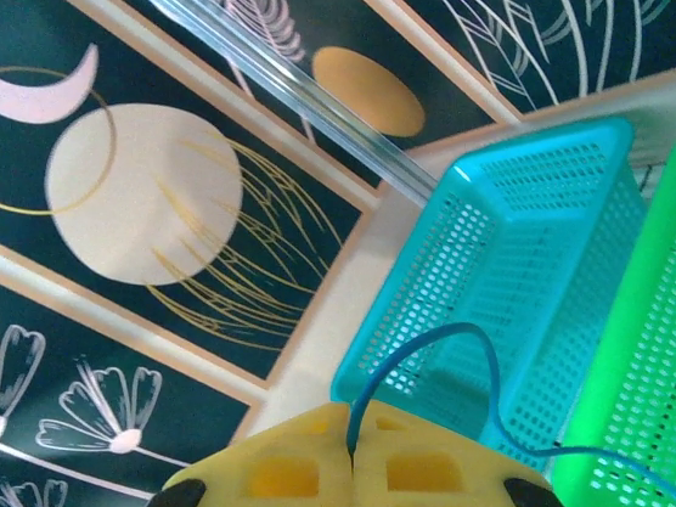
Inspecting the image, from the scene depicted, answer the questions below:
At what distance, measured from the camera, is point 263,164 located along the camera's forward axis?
0.720m

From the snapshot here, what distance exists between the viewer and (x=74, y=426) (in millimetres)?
637

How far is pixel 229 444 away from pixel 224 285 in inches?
9.40

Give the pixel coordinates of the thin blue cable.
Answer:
[485,359]

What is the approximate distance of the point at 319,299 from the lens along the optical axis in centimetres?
76.3

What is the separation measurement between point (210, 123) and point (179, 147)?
0.189 ft

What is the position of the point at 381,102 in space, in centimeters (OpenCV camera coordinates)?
(6.0, -20.9, 66.6)

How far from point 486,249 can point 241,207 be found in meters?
0.354

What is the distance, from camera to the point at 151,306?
0.669 metres

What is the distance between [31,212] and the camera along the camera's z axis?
607 mm

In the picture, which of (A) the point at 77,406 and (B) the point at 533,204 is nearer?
(B) the point at 533,204

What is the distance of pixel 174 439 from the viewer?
68.6 cm

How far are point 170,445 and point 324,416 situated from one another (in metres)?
0.692

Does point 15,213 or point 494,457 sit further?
point 15,213

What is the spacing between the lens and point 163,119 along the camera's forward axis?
664 millimetres

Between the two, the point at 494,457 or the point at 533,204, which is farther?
the point at 533,204

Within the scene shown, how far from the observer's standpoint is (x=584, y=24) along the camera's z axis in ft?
1.271

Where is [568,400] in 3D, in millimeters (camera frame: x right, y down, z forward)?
(201, 128, 415)
